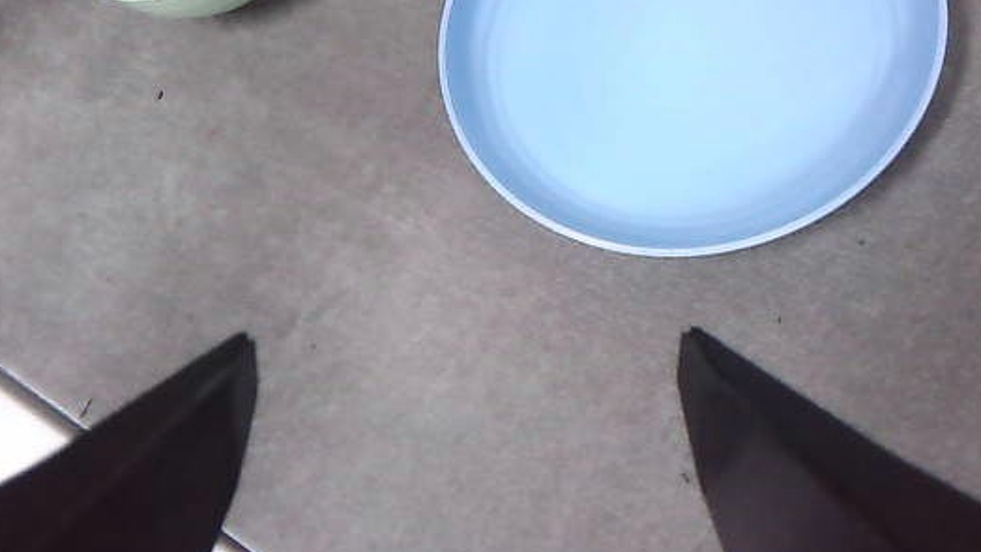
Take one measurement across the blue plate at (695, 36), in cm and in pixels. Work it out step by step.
Real size ≈ 20.0 cm
Edge pixels: (440, 37), (946, 37)
Apparent size = 946 − 440 = 506 px
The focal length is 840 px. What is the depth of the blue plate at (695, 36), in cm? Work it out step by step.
Distance from the camera = focal length × real size / apparent size = 840 × 20.0 / 506 = 33.2 cm
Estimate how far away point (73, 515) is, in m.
0.077
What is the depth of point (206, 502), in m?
0.103
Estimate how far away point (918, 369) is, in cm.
29.7
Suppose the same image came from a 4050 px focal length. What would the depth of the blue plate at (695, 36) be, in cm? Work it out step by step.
Distance from the camera = focal length × real size / apparent size = 4050 × 20.0 / 506 = 160.1 cm
